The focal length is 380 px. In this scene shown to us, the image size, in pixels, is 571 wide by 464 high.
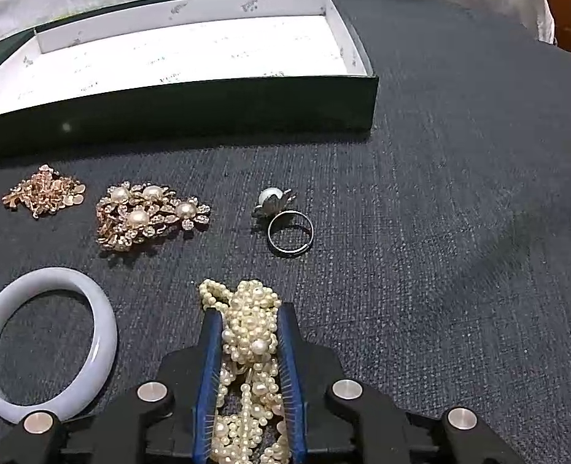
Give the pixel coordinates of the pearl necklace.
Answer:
(250, 392)

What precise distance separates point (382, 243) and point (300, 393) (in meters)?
0.09

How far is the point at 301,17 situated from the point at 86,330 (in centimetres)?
33.4

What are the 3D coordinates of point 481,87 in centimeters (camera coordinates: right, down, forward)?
(15.6, -11.0, 25.0)

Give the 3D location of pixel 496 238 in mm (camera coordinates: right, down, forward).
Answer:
(98, 3, 155)

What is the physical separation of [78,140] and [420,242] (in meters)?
0.20

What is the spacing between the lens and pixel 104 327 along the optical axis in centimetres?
12.2

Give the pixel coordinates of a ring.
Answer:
(287, 227)

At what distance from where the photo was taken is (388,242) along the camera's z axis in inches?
6.15

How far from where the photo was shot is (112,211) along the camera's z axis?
0.538 ft

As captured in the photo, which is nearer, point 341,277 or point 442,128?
point 341,277

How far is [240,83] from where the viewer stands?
0.18 m

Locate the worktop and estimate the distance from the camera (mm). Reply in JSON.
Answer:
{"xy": [522, 158], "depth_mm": 193}

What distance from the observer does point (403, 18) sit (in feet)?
1.19

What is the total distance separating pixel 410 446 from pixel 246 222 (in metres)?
0.12

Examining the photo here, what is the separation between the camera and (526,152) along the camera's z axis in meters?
0.20

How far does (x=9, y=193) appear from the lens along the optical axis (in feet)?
0.60

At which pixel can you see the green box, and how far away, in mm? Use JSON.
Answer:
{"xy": [147, 121], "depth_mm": 194}

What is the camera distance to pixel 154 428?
0.07m

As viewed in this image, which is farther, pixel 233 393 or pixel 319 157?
pixel 319 157

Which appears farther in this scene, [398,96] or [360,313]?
[398,96]
